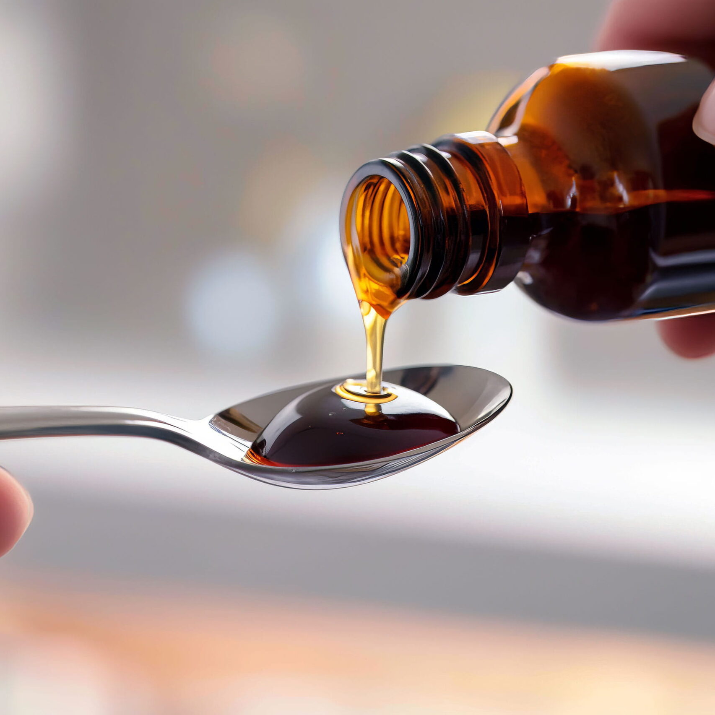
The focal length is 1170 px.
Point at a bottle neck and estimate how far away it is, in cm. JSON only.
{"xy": [439, 218], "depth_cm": 18.1}
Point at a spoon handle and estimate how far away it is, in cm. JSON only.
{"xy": [39, 424], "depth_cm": 17.7}
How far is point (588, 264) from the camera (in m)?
0.19
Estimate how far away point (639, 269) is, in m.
0.19
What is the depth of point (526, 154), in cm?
19.2
